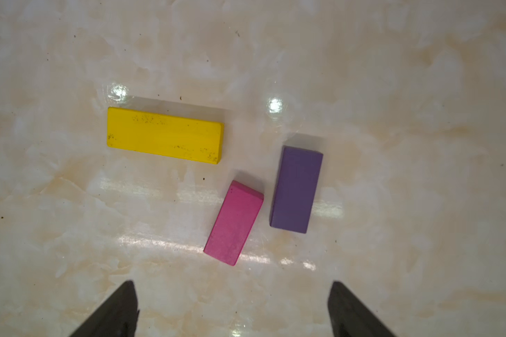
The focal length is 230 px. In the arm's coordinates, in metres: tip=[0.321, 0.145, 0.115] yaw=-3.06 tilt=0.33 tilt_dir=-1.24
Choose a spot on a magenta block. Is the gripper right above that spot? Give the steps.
Magenta block: at (243, 201)
Going straight down, the gripper lands at: (249, 218)
Gap right in the image ≈ -0.005 m
Gap up in the image ≈ 0.013 m
Image right, in the arm's axes = (cos(yaw), sin(yaw)) = (cos(-3.06), sin(-3.06)) = (-0.997, -0.082)
Image up, in the arm's axes = (-sin(yaw), cos(yaw)) = (0.082, -0.997)
Move = gap right × image right + gap up × image up = -0.005 × (-0.997, -0.082) + 0.013 × (0.082, -0.997) = (0.006, -0.013) m
Goal = tip + move = (0.321, 0.145) + (0.006, -0.013) = (0.327, 0.132) m
Length of the move = √(0.006² + (-0.013)²) = 0.014 m
Lined up (within 0.02 m)? 0.014 < 0.02, so yes
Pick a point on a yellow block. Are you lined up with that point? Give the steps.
Yellow block: at (169, 136)
Going straight down, the gripper lands at: (249, 218)
Gap right in the image ≈ -0.063 m
Gap up in the image ≈ 0.060 m
Image right, in the arm's axes = (cos(yaw), sin(yaw)) = (cos(-3.06), sin(-3.06)) = (-0.997, -0.082)
Image up, in the arm's axes = (-sin(yaw), cos(yaw)) = (0.082, -0.997)
Move = gap right × image right + gap up × image up = -0.063 × (-0.997, -0.082) + 0.060 × (0.082, -0.997) = (0.068, -0.055) m
Goal = tip + move = (0.321, 0.145) + (0.068, -0.055) = (0.389, 0.090) m
Length of the move = √(0.068² + (-0.055)²) = 0.087 m
Lined up (within 0.02 m)? 0.087 ≥ 0.02, so no
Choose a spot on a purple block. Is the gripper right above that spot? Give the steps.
Purple block: at (301, 162)
Going straight down, the gripper lands at: (249, 218)
Gap right in the image ≈ 0.039 m
Gap up in the image ≈ 0.044 m
Image right, in the arm's axes = (cos(yaw), sin(yaw)) = (cos(-3.06), sin(-3.06)) = (-0.997, -0.082)
Image up, in the arm's axes = (-sin(yaw), cos(yaw)) = (0.082, -0.997)
Move = gap right × image right + gap up × image up = 0.039 × (-0.997, -0.082) + 0.044 × (0.082, -0.997) = (-0.035, -0.047) m
Goal = tip + move = (0.321, 0.145) + (-0.035, -0.047) = (0.286, 0.098) m
Length of the move = √((-0.035)² + (-0.047)²) = 0.059 m
Lined up (within 0.02 m)? 0.059 ≥ 0.02, so no
